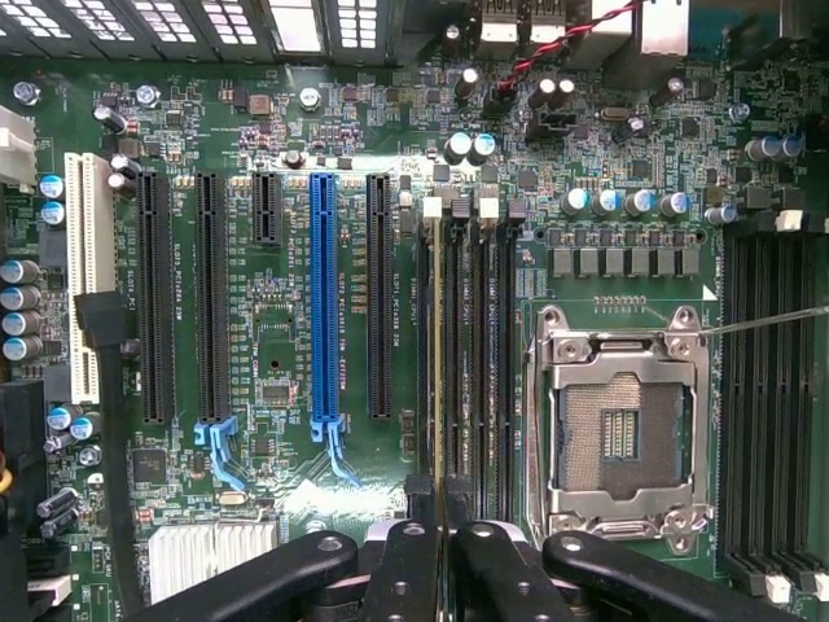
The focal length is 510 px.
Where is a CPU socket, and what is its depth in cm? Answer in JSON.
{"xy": [617, 398], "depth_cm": 20.3}
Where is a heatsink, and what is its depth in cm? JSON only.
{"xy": [191, 553], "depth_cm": 18.5}
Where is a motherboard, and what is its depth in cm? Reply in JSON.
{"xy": [384, 275], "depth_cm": 19.3}
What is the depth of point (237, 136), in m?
0.190
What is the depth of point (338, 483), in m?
0.198
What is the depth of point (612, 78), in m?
0.195
